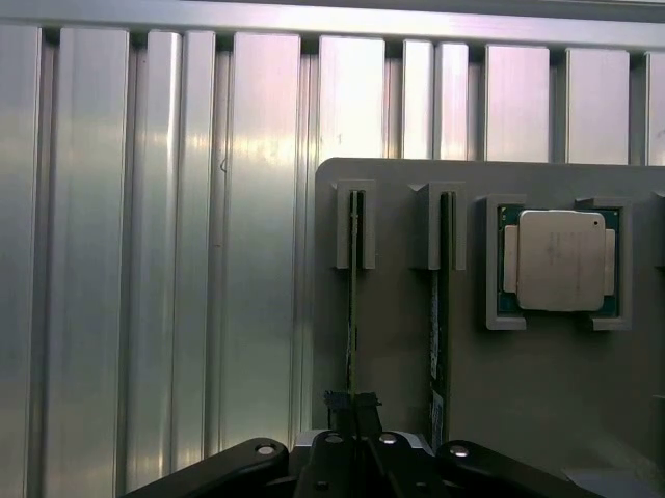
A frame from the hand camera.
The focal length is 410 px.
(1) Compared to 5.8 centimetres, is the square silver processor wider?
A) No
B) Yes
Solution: A)
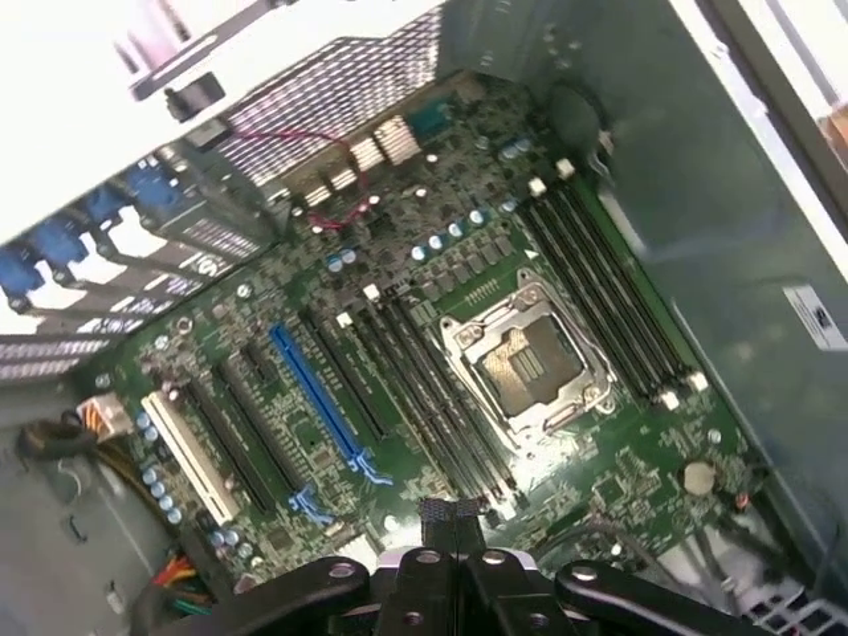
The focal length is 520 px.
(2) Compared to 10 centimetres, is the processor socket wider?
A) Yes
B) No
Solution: B)
